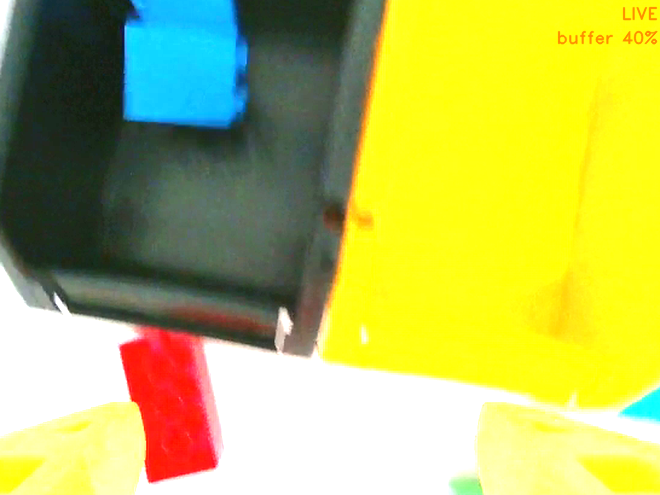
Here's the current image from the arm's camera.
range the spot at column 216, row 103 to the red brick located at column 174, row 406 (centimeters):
12.8
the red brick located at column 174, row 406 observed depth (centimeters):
20.0
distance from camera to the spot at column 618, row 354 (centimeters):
18.2
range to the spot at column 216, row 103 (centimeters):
18.5
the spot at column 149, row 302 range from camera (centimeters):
18.0
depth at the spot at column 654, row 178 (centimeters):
18.1
